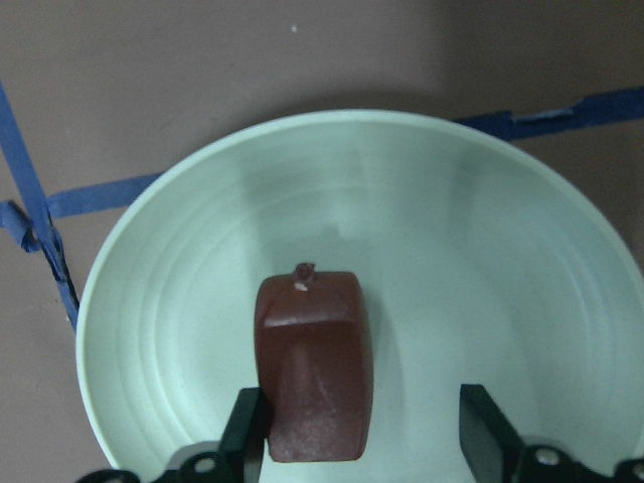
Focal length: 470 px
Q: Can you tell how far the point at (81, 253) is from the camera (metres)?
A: 0.185 m from the camera.
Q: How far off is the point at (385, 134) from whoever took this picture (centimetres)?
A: Somewhere near 13.6 cm.
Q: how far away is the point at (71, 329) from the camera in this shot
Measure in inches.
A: Approximately 7.7 in.
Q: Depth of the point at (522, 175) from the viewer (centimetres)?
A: That's 13.5 cm.
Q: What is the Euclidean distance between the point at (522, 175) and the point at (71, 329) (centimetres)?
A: roughly 18.4 cm
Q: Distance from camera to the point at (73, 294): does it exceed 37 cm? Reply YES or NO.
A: NO
